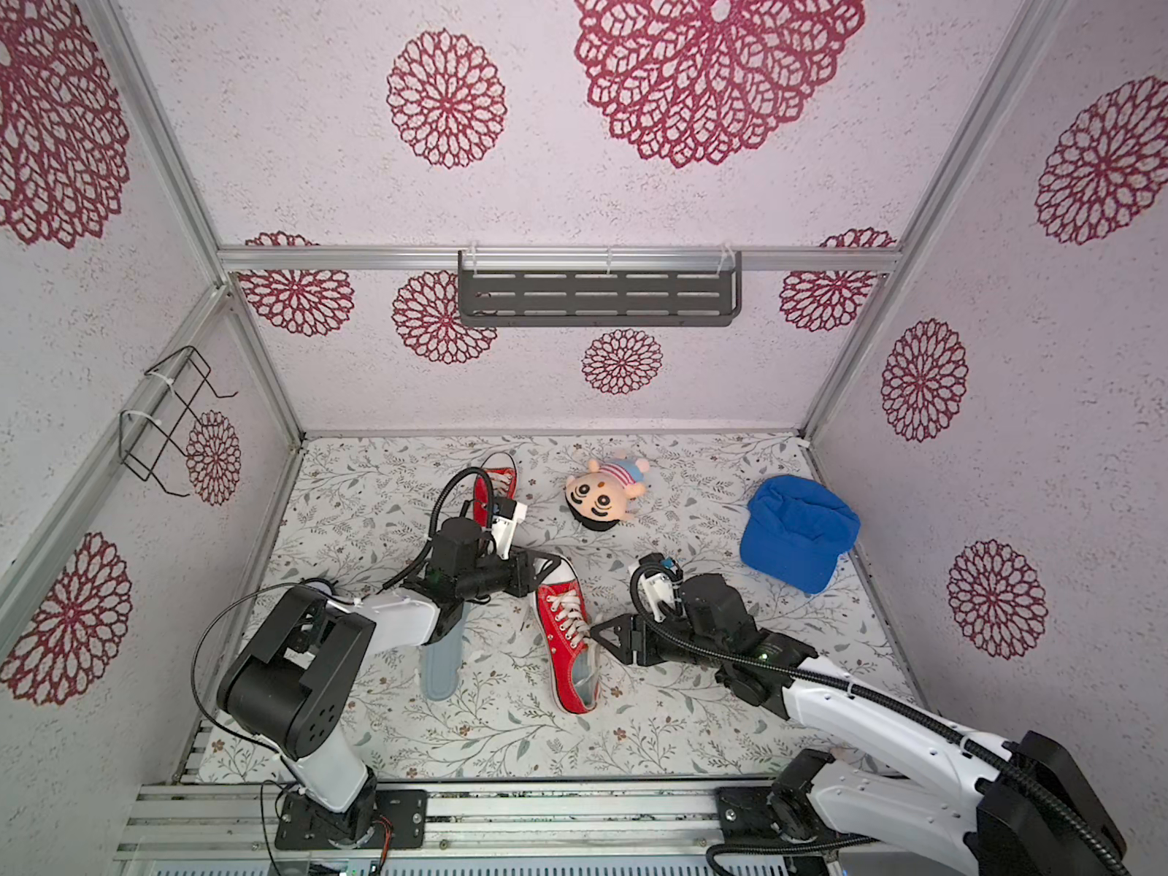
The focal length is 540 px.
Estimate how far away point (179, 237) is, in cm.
88.9
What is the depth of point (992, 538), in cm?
80.1
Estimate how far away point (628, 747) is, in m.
0.82
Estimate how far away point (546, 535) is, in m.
1.07
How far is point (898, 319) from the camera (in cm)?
99.8
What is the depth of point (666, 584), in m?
0.74
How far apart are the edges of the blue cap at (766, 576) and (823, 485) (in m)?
0.25
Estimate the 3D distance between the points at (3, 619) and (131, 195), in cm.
58.4
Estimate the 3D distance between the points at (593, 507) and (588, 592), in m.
0.16
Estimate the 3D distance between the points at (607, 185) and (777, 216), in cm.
29.6
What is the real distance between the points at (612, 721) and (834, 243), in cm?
89.6
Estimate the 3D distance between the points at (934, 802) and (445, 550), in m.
0.58
